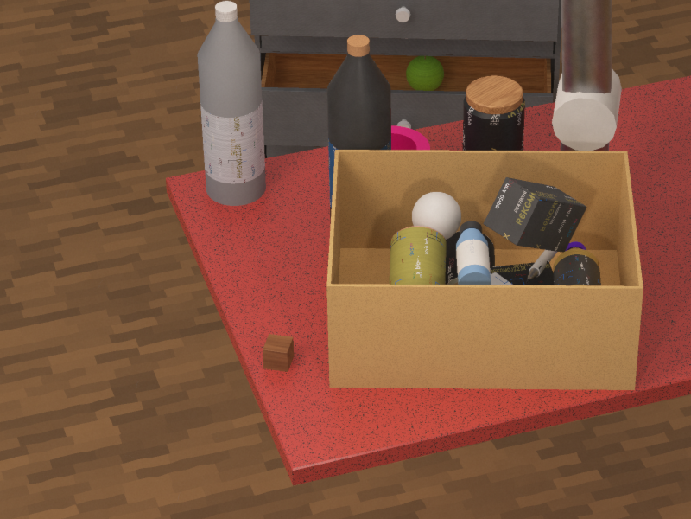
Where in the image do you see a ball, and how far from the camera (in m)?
(437, 213), 2.999 m

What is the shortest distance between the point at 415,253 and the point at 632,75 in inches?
88.93

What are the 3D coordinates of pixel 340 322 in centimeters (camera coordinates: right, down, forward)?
(-0.6, 8.0, 289.6)

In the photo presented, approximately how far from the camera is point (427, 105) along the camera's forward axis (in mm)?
4325

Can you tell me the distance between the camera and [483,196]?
123.30 inches

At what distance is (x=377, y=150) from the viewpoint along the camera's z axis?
3.094 meters

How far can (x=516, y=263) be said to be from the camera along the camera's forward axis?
10.372 feet

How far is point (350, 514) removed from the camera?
4016mm

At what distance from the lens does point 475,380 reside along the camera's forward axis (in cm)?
294.9

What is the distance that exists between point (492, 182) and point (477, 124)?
0.535 feet

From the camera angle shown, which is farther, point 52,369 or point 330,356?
point 52,369

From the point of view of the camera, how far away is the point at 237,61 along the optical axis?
10.303ft

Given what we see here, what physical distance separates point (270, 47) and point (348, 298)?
5.279ft

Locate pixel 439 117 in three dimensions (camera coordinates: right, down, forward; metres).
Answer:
(0.180, -0.274, 4.340)

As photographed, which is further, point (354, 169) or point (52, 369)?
point (52, 369)

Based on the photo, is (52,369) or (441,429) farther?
(52,369)

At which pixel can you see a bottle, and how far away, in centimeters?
[472,255], 291.8 centimeters

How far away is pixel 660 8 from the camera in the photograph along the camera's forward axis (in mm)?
5339

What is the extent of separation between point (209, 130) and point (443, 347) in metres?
0.531
